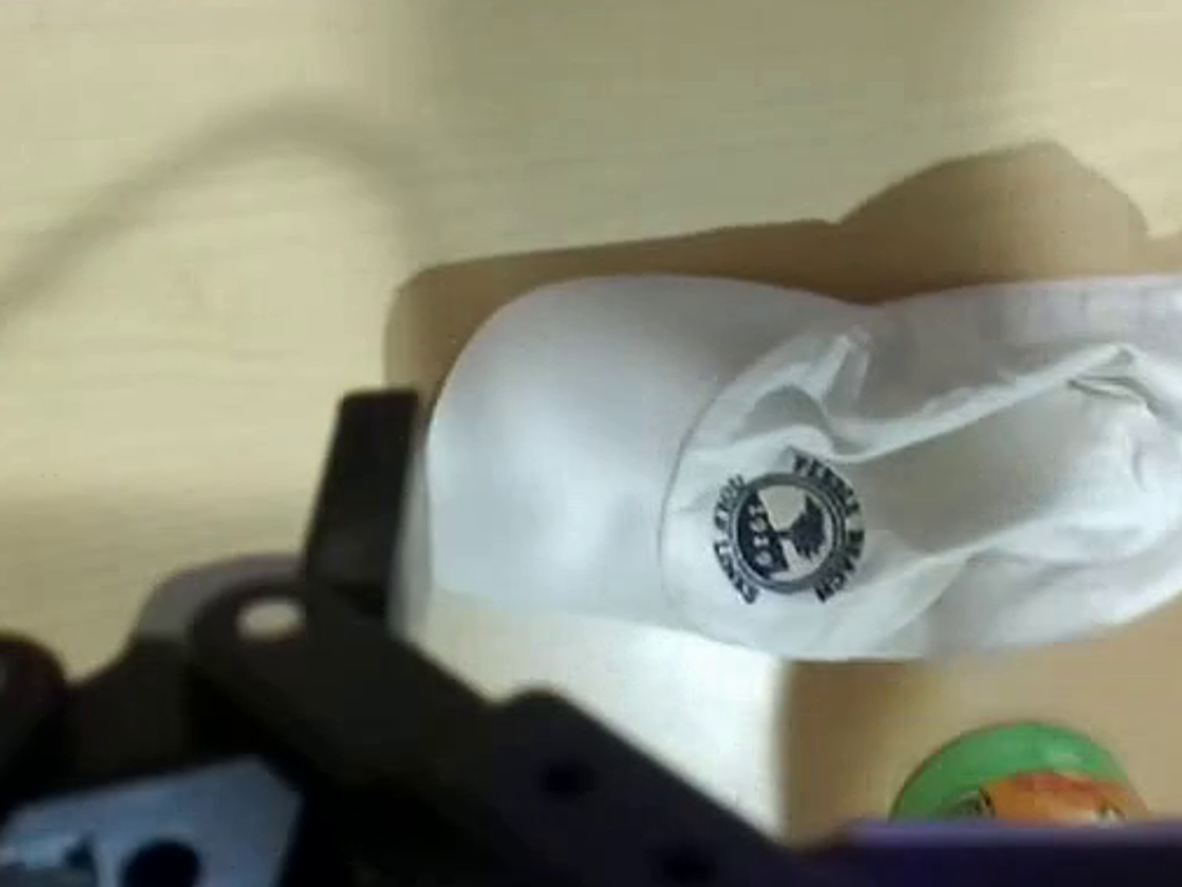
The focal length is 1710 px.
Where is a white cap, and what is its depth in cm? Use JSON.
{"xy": [781, 470], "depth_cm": 52.3}
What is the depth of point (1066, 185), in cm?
54.4
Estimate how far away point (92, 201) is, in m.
0.52
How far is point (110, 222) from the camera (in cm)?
52.6
